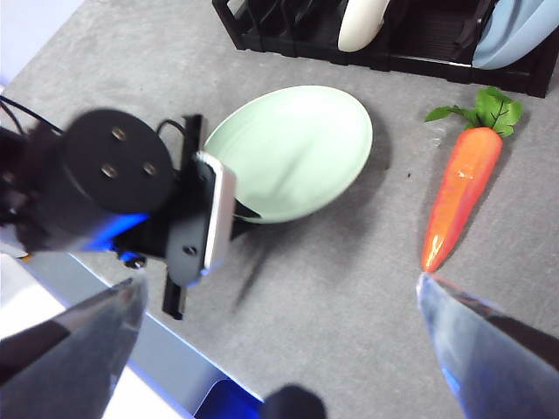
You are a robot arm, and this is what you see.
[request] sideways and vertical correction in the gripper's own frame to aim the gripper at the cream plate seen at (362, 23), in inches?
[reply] right: 3.0 inches, up: 4.0 inches
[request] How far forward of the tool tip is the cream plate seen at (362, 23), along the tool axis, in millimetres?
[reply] 311 millimetres
